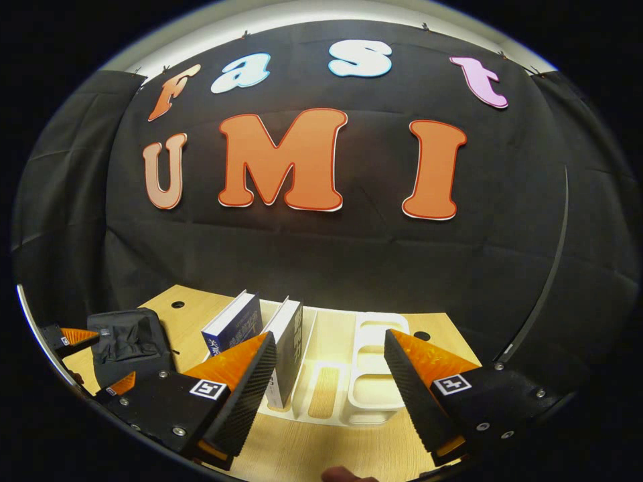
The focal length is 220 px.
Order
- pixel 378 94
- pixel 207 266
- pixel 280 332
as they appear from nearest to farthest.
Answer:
1. pixel 280 332
2. pixel 378 94
3. pixel 207 266

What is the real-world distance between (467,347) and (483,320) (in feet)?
0.790

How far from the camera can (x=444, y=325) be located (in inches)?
22.89

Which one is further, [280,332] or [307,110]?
[307,110]

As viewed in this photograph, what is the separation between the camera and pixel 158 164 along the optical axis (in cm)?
58.0

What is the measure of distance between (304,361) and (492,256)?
0.643 metres

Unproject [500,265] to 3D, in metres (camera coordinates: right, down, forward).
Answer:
(0.583, 0.084, 0.514)

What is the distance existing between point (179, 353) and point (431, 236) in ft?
2.533

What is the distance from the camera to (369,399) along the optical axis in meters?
0.216

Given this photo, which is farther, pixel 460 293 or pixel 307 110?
pixel 460 293

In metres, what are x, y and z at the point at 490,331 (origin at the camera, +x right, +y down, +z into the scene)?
(0.692, 0.411, 0.597)

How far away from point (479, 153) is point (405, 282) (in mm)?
480

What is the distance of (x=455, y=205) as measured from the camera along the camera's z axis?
48.3 cm

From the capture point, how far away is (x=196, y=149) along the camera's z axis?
1.757 feet

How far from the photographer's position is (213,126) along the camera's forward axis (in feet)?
1.655

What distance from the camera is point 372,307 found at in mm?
654

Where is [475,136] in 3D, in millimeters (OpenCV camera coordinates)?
(409, -322, 398)

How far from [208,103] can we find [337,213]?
600 mm

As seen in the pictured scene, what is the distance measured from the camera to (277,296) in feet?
2.273

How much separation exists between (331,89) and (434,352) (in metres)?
0.623

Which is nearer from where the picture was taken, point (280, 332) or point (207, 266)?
point (280, 332)

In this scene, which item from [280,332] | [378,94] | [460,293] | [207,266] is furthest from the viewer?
[207,266]

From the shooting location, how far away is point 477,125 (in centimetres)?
38.2
